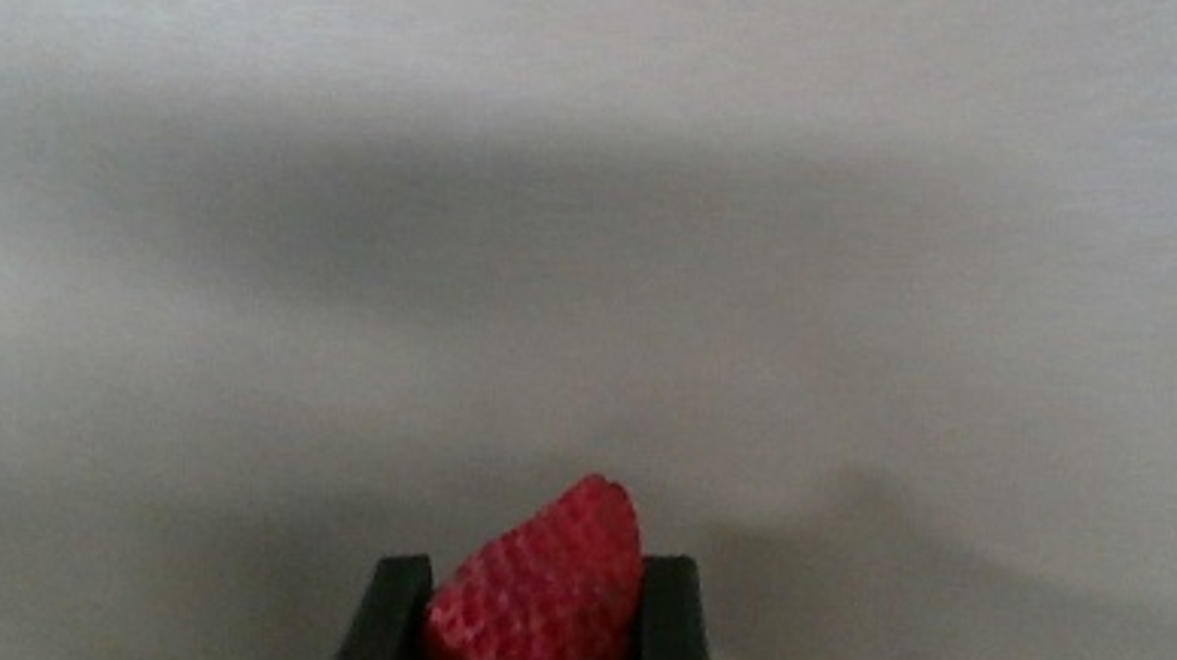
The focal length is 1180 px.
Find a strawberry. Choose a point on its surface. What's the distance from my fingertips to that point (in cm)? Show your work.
Where the fingertips would meet: pixel (535, 621), depth ≈ 16.4 cm
Strawberry: pixel (527, 631), depth ≈ 12.7 cm
Forward = object depth - fingertip depth = 12.7 - 16.4 = -3.7 cm
Right of the fingertips ≈ 0.2 cm
Down from the fingertips ≈ -1.2 cm
Straight-line distance = √(forward² + right² + down²) = √((-3.7)² + 0.2² + (-1.2)²) = 3.9 cm
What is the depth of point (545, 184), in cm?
20.8
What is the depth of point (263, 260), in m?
0.225
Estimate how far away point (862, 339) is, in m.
0.192
